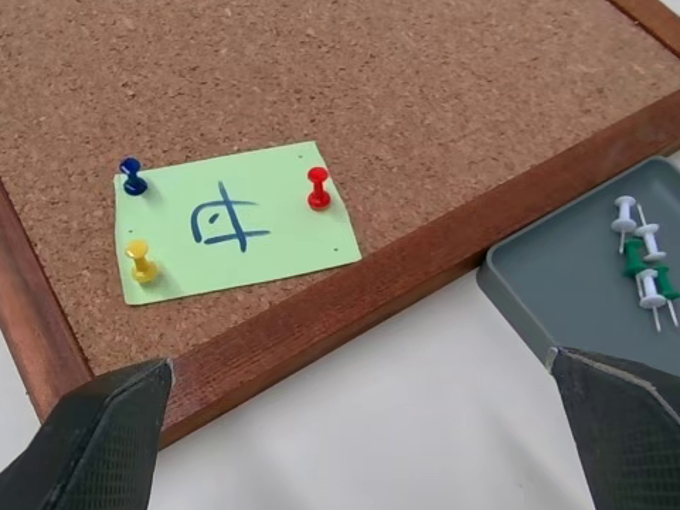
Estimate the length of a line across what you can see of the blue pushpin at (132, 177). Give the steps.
Actual span ≈ 1.2 cm
Edge pixels: (127, 157), (137, 194)
Span in the image = √((137 − 127)² + (194 − 157)²) = 38 px
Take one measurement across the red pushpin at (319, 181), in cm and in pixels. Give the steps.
Actual span ≈ 1.5 cm
Edge pixels: (319, 166), (319, 210)
Span in the image = 210 − 166 = 44 px
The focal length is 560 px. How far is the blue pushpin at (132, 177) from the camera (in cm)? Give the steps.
Distance = focal length × actual span ÷ span in the image = 560 × 1.2 ÷ 38 = 17.7 cm
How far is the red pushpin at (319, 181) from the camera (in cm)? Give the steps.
Distance = focal length × actual span ÷ span in the image = 560 × 1.5 ÷ 44 = 19.1 cm
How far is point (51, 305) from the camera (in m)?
0.170
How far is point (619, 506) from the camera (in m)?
0.082
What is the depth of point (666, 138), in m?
0.208
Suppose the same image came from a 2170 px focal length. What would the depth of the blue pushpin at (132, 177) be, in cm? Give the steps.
Distance = focal length × actual span ÷ span in the image = 2170 × 1.2 ÷ 38 = 68.5 cm
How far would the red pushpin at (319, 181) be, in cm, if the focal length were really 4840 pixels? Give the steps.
Distance = focal length × actual span ÷ span in the image = 4840 × 1.5 ÷ 44 = 165.0 cm
